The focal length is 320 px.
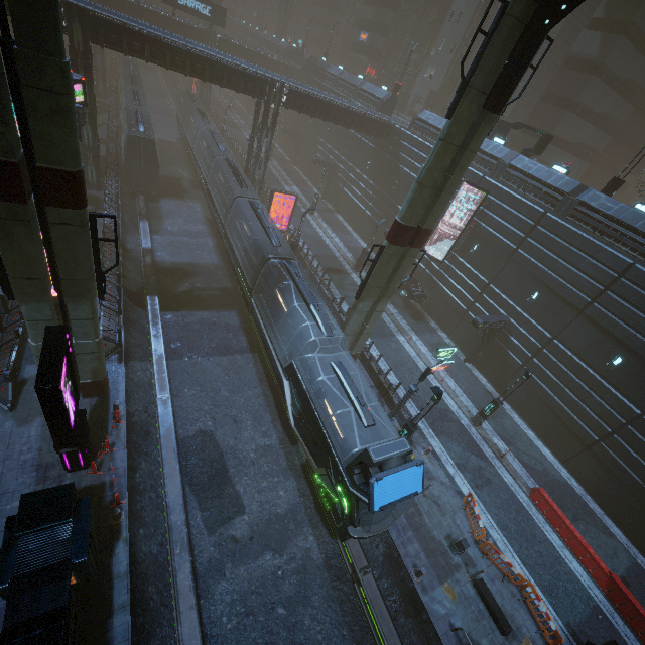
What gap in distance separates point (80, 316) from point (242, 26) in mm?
93341

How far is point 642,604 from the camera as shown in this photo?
16.0 meters

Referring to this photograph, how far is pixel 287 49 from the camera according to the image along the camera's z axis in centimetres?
5503

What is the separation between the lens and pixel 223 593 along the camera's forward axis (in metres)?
12.0

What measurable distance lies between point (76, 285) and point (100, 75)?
177ft

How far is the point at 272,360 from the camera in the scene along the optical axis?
1817 cm

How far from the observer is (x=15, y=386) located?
13562 millimetres

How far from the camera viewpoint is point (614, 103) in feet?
111

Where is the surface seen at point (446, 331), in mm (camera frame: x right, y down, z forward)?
(11222, 772, 29078)

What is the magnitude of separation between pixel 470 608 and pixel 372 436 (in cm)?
777

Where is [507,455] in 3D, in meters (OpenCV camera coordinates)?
(11.77, 8.44, 20.53)

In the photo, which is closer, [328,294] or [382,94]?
[328,294]

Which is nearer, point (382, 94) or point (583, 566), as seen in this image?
point (583, 566)

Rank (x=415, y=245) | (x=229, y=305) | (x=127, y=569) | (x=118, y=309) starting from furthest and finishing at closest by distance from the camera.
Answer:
(x=229, y=305) → (x=118, y=309) → (x=415, y=245) → (x=127, y=569)

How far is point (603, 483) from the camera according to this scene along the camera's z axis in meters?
19.7

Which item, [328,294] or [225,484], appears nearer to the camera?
[225,484]

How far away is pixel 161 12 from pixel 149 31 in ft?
102

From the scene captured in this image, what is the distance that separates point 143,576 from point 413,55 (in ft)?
206

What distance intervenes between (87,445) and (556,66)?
49000 mm

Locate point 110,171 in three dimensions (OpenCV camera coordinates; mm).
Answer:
(-19395, -13775, 29484)

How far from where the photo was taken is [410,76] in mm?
47625

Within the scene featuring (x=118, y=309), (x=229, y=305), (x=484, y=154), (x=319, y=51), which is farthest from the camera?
(x=319, y=51)

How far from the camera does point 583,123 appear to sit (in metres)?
34.0
